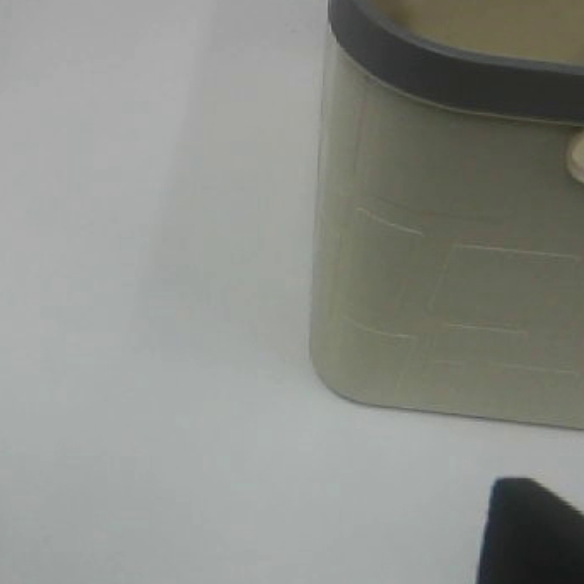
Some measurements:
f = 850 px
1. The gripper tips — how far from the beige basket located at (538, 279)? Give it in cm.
24.4 cm
